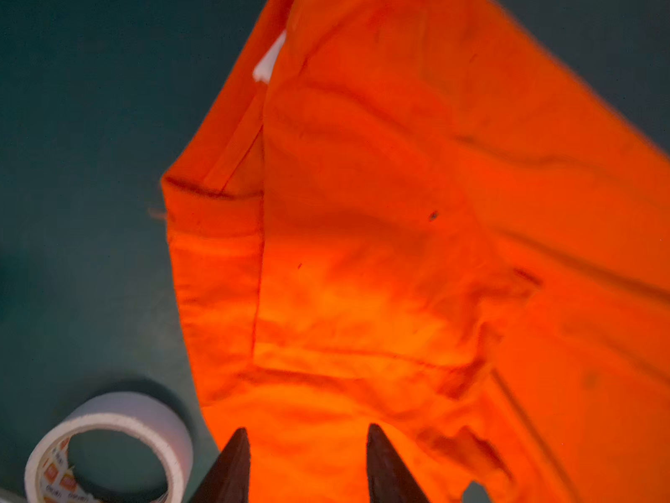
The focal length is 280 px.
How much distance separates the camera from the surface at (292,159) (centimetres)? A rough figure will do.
Roughly 17 centimetres.
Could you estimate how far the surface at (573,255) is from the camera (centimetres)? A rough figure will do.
Looks like 21 centimetres.
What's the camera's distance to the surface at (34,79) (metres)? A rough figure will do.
The surface at (34,79) sits about 0.15 metres away.
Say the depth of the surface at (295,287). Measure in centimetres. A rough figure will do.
Close to 18 centimetres.
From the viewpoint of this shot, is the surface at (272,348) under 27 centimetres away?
Yes
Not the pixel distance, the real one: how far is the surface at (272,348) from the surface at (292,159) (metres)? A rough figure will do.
About 0.11 metres apart.
